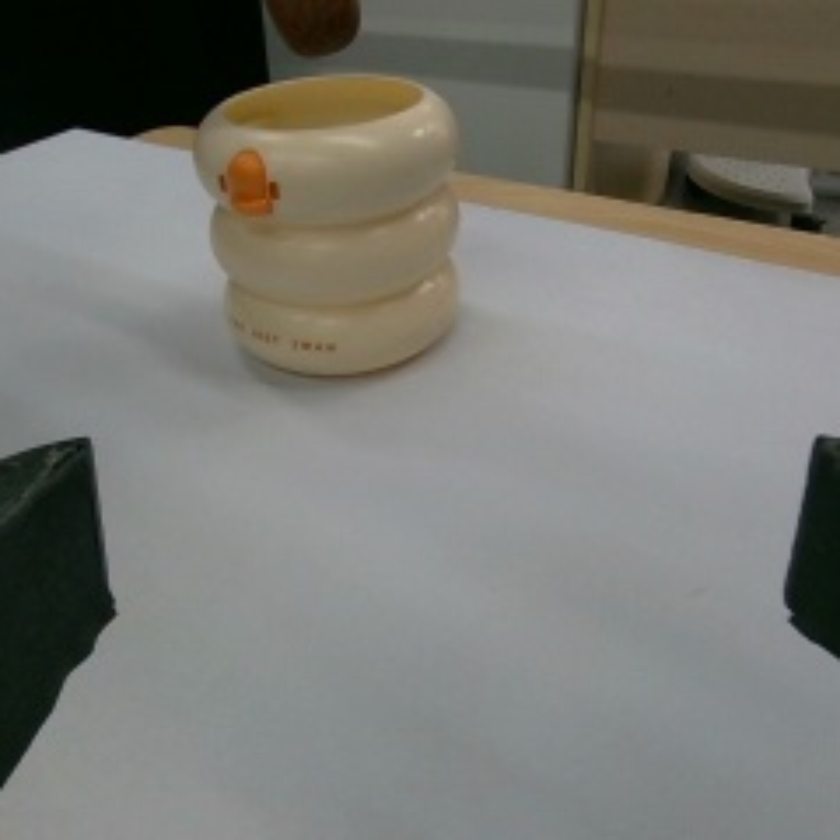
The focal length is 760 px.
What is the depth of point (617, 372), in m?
0.31
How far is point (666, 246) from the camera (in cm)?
39.5
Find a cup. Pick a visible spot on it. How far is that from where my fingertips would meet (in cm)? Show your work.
Where the fingertips would meet: at (440, 464), depth: about 11.2 cm
Cup: at (330, 218), depth: about 26.9 cm
Ahead = object depth - fingertip depth = 26.9 - 11.2 = 15.7 cm
Right of the fingertips: about -2.6 cm
Down from the fingertips: about -7.8 cm
Total distance = sqrt(ahead^2 + right^2 + down^2) = sqrt(15.7^2 + (-2.6)^2 + (-7.8)^2) = 17.7 cm
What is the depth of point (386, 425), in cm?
28.9
